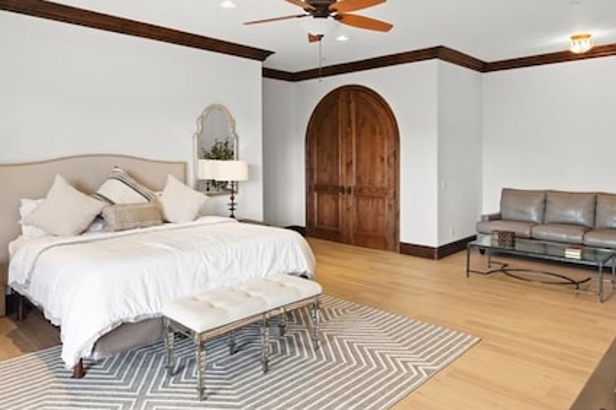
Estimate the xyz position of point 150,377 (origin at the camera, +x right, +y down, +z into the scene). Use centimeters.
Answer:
(-103, 111, 309)

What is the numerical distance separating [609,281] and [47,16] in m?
6.46

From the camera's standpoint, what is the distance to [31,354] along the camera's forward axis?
3409mm

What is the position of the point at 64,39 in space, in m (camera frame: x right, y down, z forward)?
(-2.35, -1.60, 4.33)

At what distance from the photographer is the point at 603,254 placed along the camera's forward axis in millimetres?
4692

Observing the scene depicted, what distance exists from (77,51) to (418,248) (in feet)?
15.6

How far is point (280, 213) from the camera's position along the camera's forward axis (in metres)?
8.06

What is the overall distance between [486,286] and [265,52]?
3927mm

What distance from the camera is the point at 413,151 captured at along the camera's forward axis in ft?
20.7

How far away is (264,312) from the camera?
3083 millimetres

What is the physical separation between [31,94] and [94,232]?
1419 millimetres

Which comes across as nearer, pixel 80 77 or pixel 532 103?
pixel 80 77

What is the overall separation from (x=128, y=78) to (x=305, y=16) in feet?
7.74

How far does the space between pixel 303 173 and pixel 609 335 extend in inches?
198

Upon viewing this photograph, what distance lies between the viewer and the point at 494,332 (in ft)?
12.5

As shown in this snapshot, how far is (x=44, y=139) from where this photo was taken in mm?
4300

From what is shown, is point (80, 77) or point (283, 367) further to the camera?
point (80, 77)

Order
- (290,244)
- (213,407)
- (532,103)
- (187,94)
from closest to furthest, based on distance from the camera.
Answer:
(213,407), (290,244), (187,94), (532,103)

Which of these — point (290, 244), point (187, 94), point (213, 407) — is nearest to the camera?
point (213, 407)

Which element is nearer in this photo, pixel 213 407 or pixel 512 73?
pixel 213 407

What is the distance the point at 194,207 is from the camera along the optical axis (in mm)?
4870

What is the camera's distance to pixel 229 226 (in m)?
4.46

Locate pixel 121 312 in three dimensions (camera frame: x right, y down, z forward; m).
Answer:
(-1.18, 0.67, 2.97)
